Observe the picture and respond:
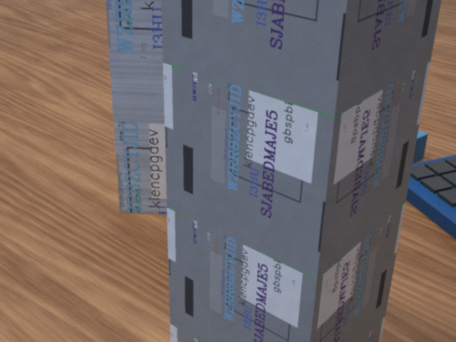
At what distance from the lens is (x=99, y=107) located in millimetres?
617

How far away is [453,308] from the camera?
1.242ft

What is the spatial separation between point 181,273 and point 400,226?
0.099 metres

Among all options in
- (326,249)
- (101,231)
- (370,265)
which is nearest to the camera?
(326,249)

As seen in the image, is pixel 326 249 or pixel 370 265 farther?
pixel 370 265

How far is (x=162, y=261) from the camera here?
41.2cm

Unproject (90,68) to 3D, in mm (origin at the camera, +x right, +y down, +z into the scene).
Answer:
(-147, -109, 707)

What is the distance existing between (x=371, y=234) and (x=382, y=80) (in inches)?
2.76

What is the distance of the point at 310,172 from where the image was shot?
0.732 ft

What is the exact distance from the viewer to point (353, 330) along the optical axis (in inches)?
11.39

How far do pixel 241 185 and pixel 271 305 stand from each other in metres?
0.051

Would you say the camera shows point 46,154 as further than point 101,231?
Yes

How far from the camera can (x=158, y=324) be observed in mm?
362

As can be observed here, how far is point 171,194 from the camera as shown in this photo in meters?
0.275

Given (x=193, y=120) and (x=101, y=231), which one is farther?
(x=101, y=231)

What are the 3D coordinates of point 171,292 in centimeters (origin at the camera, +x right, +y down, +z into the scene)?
(-2.6, 5.5, 30.1)

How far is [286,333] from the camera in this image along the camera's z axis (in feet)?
0.856

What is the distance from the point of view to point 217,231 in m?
0.265

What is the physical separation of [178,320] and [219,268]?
1.90 inches

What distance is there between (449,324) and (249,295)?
0.510 feet

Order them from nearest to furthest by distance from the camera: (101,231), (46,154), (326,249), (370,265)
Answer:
(326,249) → (370,265) → (101,231) → (46,154)

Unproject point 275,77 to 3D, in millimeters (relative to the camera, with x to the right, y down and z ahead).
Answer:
(16, -31, 218)
